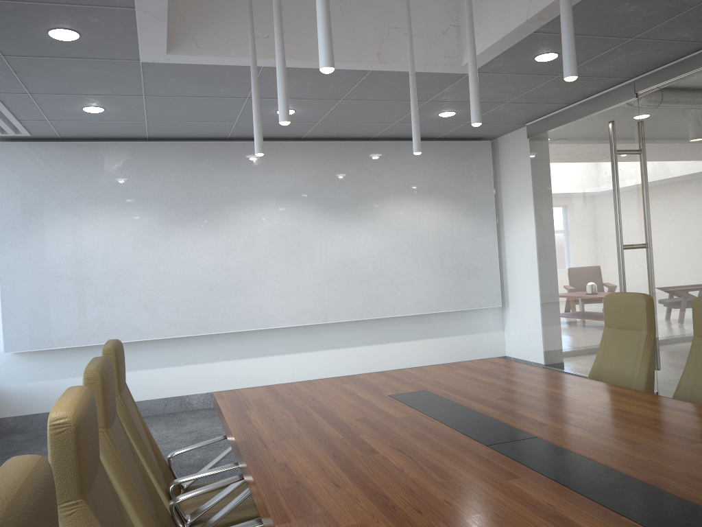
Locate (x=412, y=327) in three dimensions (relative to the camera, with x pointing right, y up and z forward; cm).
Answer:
(89, -93, 884)

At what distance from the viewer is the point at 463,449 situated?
266 cm

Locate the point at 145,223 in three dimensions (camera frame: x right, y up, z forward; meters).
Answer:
(-2.56, 0.50, 7.57)

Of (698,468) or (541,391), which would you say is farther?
(541,391)

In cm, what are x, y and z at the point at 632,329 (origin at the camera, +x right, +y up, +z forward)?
(199, -46, 429)

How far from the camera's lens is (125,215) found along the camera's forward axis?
24.6 feet

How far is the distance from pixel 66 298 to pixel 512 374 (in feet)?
17.9

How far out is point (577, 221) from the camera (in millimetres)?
7474

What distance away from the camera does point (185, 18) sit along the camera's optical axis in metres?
4.86

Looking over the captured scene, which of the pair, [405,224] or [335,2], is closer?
[335,2]

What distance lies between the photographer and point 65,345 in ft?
23.8

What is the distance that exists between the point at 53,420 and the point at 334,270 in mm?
6705

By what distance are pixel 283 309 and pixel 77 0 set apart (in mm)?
4885

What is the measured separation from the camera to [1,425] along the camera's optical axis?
722cm

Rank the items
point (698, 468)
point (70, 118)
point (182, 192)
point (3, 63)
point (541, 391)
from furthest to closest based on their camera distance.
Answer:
point (182, 192), point (70, 118), point (3, 63), point (541, 391), point (698, 468)

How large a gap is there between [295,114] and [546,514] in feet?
18.9

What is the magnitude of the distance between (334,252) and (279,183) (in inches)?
46.7

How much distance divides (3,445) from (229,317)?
9.39 feet

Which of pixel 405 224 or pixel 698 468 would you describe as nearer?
pixel 698 468

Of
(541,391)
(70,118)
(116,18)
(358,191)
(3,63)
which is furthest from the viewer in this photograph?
(358,191)

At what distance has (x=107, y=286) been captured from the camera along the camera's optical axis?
7.42 m

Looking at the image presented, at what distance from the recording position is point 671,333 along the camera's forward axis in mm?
6198

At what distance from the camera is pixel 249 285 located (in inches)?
313
